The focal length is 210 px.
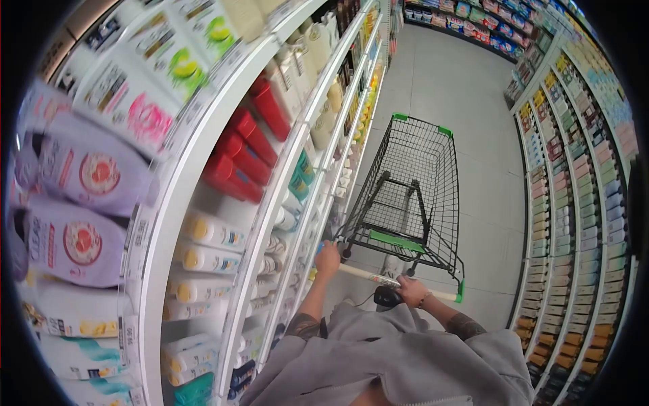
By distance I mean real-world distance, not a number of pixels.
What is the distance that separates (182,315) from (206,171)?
31.0 centimetres

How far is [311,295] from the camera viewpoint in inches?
20.81

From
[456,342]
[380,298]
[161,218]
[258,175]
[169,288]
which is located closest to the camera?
[161,218]

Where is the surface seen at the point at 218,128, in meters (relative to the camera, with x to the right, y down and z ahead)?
(-0.154, -0.112, 0.257)

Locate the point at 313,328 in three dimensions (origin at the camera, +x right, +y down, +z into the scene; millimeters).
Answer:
(-30, 288, 433)

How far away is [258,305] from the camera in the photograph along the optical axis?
640 millimetres

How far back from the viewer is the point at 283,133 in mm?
533

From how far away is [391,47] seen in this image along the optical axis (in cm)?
172.7

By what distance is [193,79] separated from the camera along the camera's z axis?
8.13 inches

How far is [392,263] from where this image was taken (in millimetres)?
1417

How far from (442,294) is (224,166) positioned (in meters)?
0.73

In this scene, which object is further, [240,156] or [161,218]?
[240,156]

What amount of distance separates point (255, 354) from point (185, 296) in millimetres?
546

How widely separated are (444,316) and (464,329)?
105 millimetres

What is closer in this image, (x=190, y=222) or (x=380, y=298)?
(x=190, y=222)

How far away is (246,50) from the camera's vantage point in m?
0.26

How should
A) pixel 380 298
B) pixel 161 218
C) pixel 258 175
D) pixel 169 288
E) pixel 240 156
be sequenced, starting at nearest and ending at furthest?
1. pixel 161 218
2. pixel 169 288
3. pixel 240 156
4. pixel 258 175
5. pixel 380 298

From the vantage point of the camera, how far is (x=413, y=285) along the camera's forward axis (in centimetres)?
58.5

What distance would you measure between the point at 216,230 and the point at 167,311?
7.91 inches

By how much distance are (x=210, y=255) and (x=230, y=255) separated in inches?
2.66

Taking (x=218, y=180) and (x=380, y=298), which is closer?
(x=218, y=180)

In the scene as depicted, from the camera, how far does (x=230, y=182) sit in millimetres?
391

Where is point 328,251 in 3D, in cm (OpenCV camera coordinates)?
(1.0, 14.3, 65.7)
